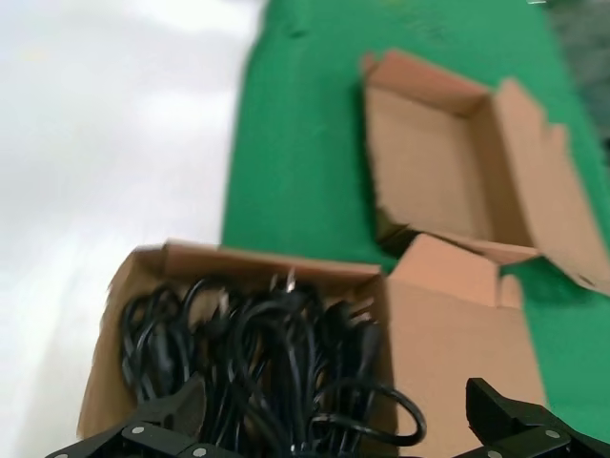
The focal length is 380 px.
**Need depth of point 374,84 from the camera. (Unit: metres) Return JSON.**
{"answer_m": 0.503}

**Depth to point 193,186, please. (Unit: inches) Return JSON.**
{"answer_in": 13.9}

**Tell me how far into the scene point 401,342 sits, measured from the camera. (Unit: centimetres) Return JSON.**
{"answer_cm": 30.8}

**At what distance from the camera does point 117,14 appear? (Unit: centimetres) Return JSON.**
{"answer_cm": 40.2}

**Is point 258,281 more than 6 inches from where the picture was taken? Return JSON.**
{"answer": true}

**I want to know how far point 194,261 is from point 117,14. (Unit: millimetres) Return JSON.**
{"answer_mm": 311}

